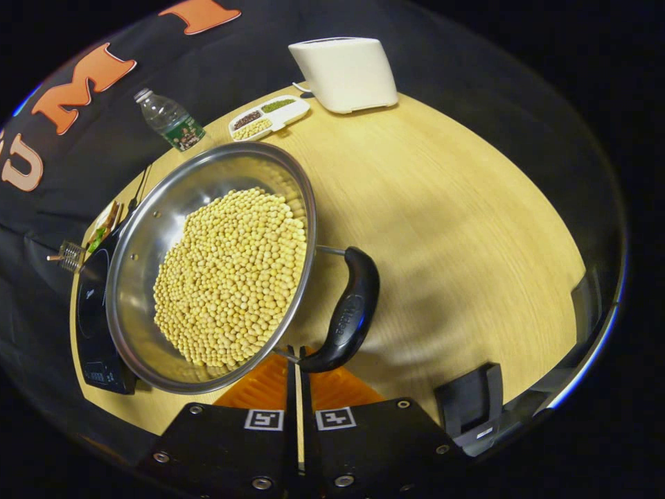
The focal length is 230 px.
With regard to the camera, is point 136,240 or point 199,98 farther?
point 199,98

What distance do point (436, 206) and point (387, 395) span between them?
186mm

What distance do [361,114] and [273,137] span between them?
149 mm

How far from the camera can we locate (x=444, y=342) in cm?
14.0

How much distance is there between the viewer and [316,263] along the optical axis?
19.4 centimetres

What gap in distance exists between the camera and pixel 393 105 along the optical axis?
0.286 metres

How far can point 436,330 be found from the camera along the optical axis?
0.146 metres

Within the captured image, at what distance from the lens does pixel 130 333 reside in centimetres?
14.5

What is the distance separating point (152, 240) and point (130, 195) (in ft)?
1.367

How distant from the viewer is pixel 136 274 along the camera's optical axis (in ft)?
0.632

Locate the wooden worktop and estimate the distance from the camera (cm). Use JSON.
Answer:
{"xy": [454, 229], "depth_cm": 17.9}

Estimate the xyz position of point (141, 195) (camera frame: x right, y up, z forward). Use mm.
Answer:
(-456, 158, 378)

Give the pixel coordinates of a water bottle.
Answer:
(170, 124)

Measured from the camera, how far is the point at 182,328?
6.73 inches

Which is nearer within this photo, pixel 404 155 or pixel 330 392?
pixel 330 392

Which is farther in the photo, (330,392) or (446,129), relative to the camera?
(446,129)

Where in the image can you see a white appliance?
(344, 73)

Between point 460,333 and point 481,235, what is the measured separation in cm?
9.6

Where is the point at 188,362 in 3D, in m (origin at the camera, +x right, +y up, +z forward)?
(-0.129, -0.122, 0.150)

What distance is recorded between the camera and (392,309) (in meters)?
0.162
